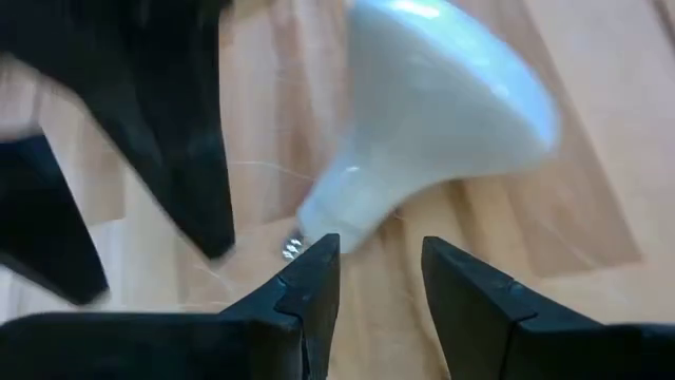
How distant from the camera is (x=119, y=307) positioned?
191 mm

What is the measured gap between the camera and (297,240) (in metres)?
0.18

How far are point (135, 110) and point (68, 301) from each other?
0.08 meters

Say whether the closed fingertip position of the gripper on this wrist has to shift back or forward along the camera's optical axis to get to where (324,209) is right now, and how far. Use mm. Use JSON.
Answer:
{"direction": "forward", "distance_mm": 42}

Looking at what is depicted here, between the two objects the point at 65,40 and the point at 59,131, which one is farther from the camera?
the point at 59,131

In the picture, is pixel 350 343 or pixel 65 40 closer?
pixel 65 40

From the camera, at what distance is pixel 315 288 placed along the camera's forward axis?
73 mm

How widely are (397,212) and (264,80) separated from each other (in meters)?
0.12

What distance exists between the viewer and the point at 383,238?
0.17 meters

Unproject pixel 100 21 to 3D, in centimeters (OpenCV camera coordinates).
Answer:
(-4.7, -3.4, 6.7)

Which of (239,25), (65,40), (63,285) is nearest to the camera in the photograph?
(65,40)

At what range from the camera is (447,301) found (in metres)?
0.08

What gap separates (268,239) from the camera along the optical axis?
18.4cm

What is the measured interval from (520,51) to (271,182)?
158 mm

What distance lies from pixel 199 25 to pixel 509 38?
176 mm

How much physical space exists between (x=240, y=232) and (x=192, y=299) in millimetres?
44

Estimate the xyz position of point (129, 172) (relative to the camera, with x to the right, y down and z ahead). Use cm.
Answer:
(-13.6, -1.3, 21.8)

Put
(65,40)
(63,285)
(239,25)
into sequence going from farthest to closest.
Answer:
1. (239,25)
2. (63,285)
3. (65,40)

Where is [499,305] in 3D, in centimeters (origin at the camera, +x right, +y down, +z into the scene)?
(2.9, 2.1, 6.3)

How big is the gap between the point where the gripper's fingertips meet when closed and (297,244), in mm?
78

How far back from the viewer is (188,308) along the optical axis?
184 millimetres

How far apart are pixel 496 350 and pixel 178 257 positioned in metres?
0.18

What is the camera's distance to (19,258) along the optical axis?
4.29 inches

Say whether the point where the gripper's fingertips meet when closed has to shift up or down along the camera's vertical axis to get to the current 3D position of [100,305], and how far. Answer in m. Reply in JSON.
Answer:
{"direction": "down", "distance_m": 0.045}

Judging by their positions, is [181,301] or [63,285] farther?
[181,301]

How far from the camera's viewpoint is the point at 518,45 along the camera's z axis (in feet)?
0.62

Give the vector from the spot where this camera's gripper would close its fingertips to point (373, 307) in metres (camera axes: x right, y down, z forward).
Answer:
(0.006, 0.037, 0.056)
